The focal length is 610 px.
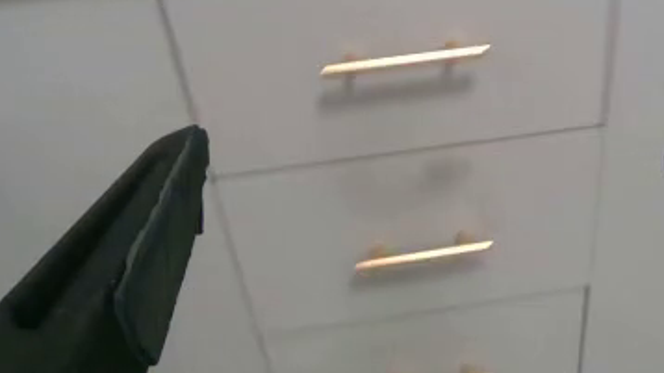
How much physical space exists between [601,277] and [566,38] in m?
0.346

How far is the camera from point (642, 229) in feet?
2.319

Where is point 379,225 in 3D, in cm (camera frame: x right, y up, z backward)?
(5.4, -4.2, -68.1)

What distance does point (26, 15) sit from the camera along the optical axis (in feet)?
1.714

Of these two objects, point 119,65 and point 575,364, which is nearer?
point 119,65

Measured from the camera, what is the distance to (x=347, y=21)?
535 mm

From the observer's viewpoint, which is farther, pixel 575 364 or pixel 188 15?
pixel 575 364

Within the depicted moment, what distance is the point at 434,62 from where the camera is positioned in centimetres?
55.3

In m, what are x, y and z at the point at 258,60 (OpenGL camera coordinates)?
(-0.065, 0.115, -0.555)

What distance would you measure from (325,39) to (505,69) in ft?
0.579

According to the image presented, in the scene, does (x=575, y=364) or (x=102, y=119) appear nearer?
(x=102, y=119)

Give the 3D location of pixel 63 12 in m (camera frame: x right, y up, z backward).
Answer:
(-0.219, 0.145, -0.521)

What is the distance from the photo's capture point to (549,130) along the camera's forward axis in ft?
2.033

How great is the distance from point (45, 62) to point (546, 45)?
1.478 ft

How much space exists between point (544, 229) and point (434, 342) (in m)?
0.215

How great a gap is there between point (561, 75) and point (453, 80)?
110 mm

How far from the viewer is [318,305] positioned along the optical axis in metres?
0.744

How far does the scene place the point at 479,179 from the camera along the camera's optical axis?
0.652 meters

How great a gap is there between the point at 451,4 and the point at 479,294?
380 millimetres

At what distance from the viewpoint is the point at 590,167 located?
25.61 inches

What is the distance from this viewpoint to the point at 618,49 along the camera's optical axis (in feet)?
1.854
